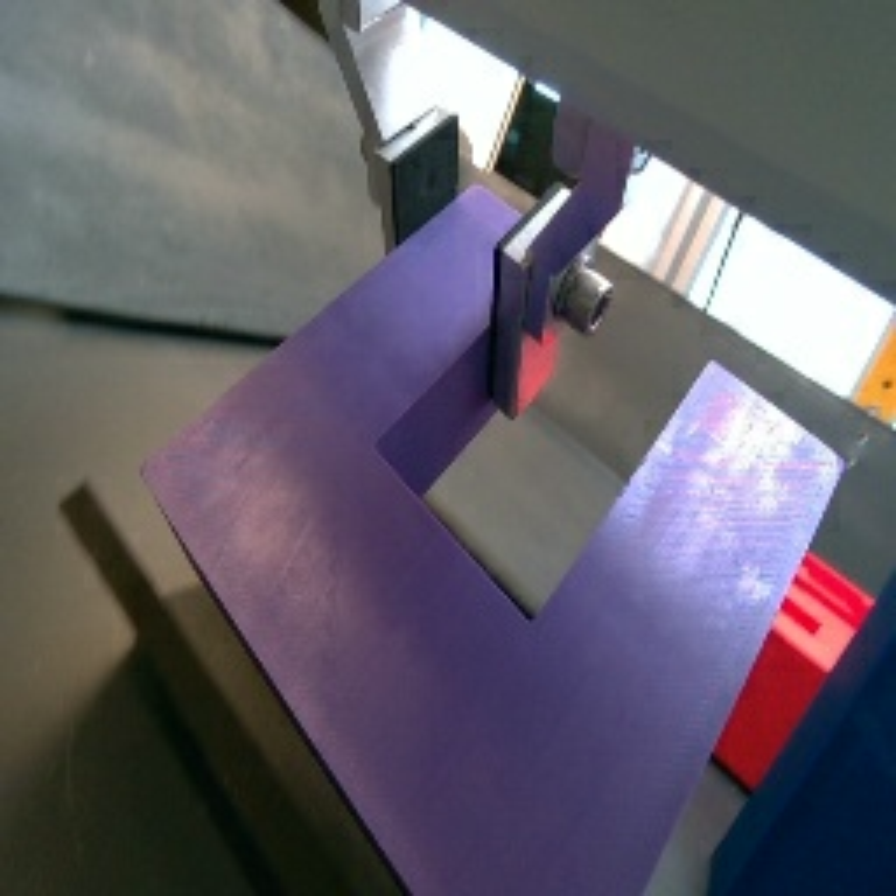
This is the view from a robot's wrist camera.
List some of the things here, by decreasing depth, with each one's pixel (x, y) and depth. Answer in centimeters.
red plastic block: [824, 610]; 33.9 cm
blue block: [820, 820]; 15.0 cm

